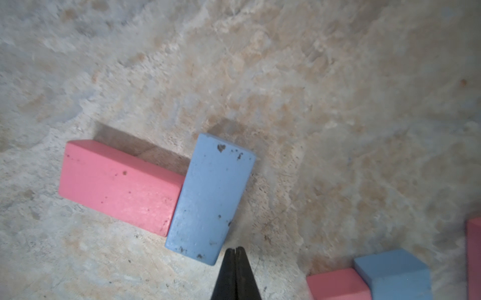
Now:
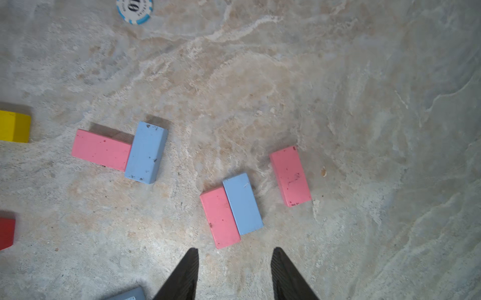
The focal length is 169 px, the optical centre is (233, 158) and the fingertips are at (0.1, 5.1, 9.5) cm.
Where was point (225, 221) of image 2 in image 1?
out of view
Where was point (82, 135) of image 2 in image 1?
[77, 156]
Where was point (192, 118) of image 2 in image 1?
[308, 128]
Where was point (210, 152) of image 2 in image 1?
[336, 203]
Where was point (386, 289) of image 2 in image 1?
out of view
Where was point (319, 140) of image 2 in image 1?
out of view
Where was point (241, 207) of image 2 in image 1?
out of view
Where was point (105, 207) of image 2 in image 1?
[129, 277]
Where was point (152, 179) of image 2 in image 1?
[220, 253]
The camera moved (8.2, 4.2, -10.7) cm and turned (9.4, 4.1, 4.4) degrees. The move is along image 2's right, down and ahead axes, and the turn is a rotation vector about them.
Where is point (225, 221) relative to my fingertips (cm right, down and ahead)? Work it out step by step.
Same point in image 1: out of view, so can't triangulate
Estimated depth: about 18.9 cm
Right of the camera: about -0.9 cm
Down from the camera: about 6.6 cm
From the fingertips = (right, down, depth) - fingertips = (-0.9, 6.6, 18.9) - (0.1, 5.1, 9.5) = (-1.0, 1.5, 9.4) cm
Between the fingers? no
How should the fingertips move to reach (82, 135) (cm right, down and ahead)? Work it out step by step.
Same point in image 1: (77, 156)
Lens distortion: small
Corrected for the turn = (77, 156) rotated by (-9.4, -4.1, -4.4) degrees = (51, 199)
Shift in y = 199 - 135 = 64 px
Pixels from centre = 199 - 158 = 41 px
Depth = (focal length * move down - pixels from centre * move ahead) / shift = (169 * 4.2 - 41 * (-10.7)) / 64 = (709.8 - (-438.7)) / 64 = 1148.5 / 64 = 17.9 cm
Right of the camera = (x - centre x) * depth / focal length = (82 - 233) * 17.9 / 169 = -16.0 cm
Down from the camera = (y - centre y) * depth / focal length = (135 - 158) * 17.9 / 169 = -2.4 cm
From the fingertips = (right, down, depth) - fingertips = (-16.0, -2.4, 17.9) - (0.1, 5.1, 9.5) = (-16.1, -7.5, 8.4) cm
Between the fingers? no
